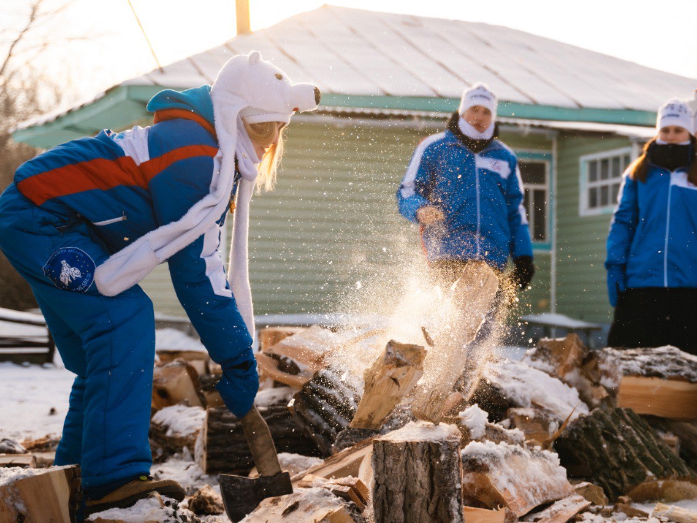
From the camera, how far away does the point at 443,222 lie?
4456 millimetres

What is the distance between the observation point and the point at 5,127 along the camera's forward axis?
20018 millimetres

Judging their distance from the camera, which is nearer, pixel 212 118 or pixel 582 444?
pixel 212 118

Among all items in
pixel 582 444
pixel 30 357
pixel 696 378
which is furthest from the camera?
pixel 30 357

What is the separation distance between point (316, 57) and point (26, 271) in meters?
8.44

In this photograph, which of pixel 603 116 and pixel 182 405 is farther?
pixel 603 116

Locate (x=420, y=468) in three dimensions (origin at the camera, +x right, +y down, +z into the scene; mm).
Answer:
(217, 622, 2163)

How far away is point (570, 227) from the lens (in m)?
11.6

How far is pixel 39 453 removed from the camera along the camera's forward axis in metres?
3.86

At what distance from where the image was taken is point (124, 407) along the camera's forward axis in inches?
84.8

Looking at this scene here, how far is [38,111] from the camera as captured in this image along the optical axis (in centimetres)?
2216

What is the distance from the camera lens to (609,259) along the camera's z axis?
494cm

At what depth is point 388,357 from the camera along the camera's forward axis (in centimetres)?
275

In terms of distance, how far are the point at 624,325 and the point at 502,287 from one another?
3.97ft

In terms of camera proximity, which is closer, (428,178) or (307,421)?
(307,421)

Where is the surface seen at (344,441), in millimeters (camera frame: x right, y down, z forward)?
(-16, 799, 3205)

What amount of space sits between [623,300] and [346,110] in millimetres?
5174

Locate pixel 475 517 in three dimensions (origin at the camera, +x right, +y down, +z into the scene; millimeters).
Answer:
(423, 852, 2402)

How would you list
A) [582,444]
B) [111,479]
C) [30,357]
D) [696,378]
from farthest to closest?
[30,357] → [696,378] → [582,444] → [111,479]

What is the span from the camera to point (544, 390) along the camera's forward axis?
404 cm

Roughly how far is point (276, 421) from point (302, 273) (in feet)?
21.3

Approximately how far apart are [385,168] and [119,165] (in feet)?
28.3

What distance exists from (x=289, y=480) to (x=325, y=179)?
829cm
